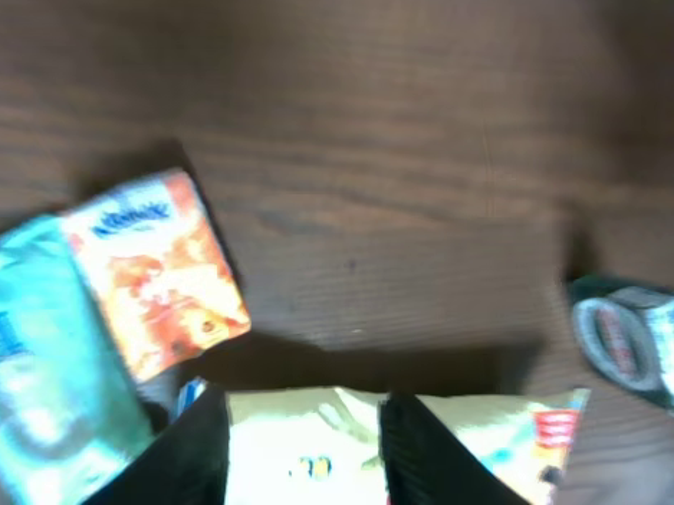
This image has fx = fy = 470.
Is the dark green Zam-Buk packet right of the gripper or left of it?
right

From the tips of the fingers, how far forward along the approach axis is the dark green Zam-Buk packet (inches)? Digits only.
5.0

